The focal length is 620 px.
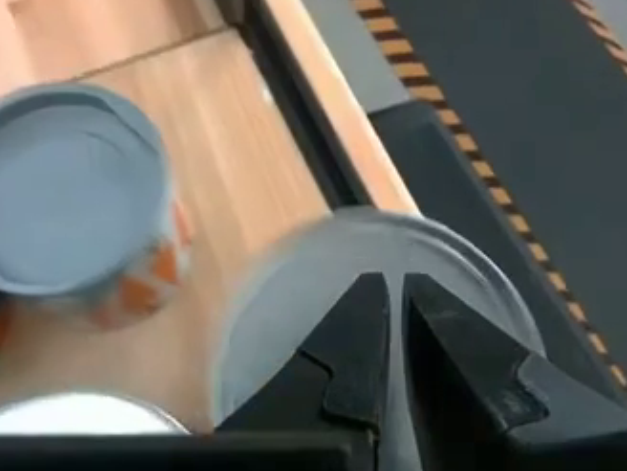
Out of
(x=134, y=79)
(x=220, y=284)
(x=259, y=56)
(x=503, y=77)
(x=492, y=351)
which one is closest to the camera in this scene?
(x=492, y=351)

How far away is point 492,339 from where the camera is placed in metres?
0.080

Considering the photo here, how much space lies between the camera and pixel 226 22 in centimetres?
31.8

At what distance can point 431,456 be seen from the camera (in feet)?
0.289

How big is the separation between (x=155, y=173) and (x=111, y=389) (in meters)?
0.080

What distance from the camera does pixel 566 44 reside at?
4.383 ft

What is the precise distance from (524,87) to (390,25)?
31.3cm

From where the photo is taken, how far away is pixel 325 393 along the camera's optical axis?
0.222ft

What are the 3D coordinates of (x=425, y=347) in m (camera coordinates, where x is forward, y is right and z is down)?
(0.088, 0.016, 0.015)

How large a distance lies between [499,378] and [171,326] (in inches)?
6.67

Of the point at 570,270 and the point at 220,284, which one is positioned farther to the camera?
the point at 570,270

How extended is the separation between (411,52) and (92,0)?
106.9 centimetres

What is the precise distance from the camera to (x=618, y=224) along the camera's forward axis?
119.3 centimetres

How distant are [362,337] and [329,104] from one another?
22.6cm

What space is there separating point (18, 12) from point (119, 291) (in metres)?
0.206

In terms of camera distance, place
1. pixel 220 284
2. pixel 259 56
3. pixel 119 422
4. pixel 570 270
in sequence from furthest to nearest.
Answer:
pixel 570 270 > pixel 259 56 > pixel 220 284 > pixel 119 422

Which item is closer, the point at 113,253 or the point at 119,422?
the point at 119,422

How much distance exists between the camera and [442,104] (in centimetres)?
126.5

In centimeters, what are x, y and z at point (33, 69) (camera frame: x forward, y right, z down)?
(30.6, -13.5, -8.0)

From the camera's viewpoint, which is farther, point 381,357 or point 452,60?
point 452,60

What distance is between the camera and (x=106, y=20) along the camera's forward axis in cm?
31.8

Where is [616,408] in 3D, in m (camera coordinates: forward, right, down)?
(0.064, 0.031, 0.018)

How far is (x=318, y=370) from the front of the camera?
73 millimetres
